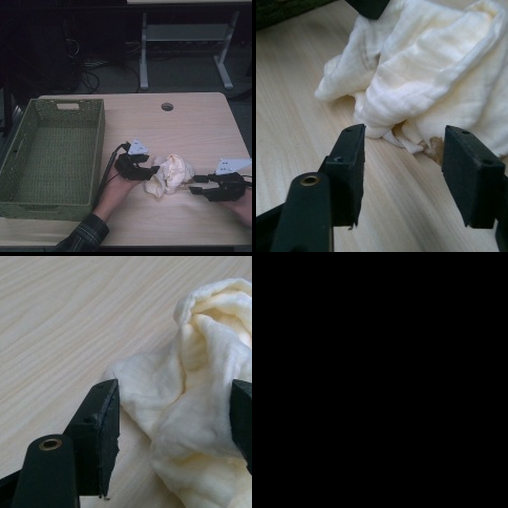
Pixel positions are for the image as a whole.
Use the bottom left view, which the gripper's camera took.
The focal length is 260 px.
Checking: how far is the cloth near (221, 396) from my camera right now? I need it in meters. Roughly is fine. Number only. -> 0.10
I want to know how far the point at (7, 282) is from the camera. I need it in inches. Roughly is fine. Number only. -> 10
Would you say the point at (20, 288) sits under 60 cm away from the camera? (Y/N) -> Y
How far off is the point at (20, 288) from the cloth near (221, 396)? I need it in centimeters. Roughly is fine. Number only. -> 22
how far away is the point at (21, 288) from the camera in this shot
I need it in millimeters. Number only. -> 246
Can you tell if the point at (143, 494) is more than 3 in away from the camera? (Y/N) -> Y
